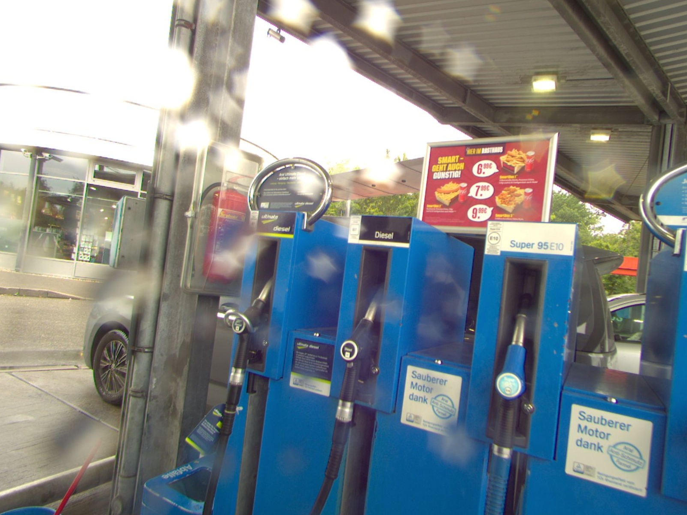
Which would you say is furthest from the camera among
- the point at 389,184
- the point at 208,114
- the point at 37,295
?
the point at 389,184

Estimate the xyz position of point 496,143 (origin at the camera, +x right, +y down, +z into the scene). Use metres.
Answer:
(0.50, -0.36, 1.37)

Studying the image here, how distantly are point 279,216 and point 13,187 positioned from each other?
21827mm

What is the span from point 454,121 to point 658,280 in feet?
2.55

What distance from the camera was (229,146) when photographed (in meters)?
1.96

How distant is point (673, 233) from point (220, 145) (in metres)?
8.04

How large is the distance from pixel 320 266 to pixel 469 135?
0.64 m

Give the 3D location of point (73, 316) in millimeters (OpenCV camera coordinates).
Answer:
(-5072, 1060, 8038)

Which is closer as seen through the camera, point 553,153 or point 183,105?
point 553,153

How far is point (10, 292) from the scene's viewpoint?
930cm

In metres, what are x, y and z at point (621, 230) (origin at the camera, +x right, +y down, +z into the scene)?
(0.70, -0.07, 1.06)

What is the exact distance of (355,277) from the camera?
5.34 ft

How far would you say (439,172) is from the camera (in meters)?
1.32

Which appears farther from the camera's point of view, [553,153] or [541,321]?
[541,321]

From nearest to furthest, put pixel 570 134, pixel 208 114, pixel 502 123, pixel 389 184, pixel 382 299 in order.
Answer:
pixel 570 134
pixel 502 123
pixel 382 299
pixel 208 114
pixel 389 184

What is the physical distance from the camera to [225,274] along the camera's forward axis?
1800 mm

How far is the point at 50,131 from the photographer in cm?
1287

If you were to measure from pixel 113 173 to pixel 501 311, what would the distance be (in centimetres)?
1587

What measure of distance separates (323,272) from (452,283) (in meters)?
0.45

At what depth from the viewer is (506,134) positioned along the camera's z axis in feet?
4.40

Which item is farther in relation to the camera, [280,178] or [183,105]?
[183,105]

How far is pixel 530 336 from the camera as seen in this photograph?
2197 millimetres

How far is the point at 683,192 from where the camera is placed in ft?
23.2
